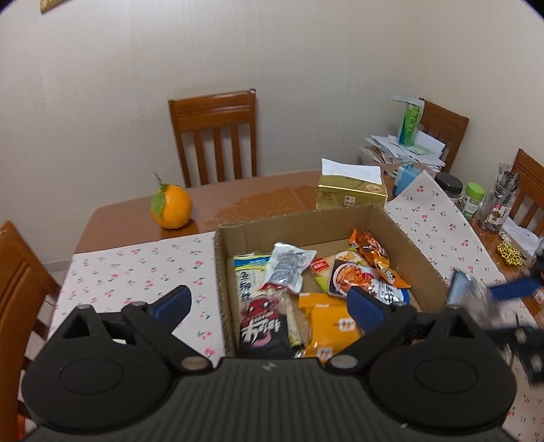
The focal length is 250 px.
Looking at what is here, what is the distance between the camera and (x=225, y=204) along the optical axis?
1.694ft

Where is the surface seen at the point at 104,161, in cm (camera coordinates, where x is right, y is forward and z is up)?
(-81.6, 103.2, 33.2)

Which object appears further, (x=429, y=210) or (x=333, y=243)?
(x=429, y=210)

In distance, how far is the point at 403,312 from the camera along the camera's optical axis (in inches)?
3.34

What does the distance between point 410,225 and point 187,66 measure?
105.0 centimetres

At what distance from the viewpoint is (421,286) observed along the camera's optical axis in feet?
0.93

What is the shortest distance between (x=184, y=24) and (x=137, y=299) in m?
1.09

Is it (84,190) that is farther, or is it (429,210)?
(84,190)

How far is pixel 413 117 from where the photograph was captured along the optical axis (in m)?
0.99

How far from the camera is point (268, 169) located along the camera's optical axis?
131.6 cm

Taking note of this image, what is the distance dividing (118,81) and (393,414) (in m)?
1.26

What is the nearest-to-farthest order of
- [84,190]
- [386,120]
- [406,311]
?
[406,311] → [84,190] → [386,120]

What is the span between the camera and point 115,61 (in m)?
0.77

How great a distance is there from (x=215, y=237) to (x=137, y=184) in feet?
3.48

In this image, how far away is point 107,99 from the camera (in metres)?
0.86

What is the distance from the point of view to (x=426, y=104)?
1.14m

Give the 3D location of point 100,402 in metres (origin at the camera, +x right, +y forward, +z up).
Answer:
(-0.038, 0.037, -0.039)

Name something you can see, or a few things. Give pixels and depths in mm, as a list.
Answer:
- green carton [410, 122]: 1012 mm
- orange [172, 211]: 419 mm
- gold tissue box [350, 190]: 442 mm
- cardboard box [403, 249]: 319 mm
- red-and-black snack pack [262, 326]: 241 mm
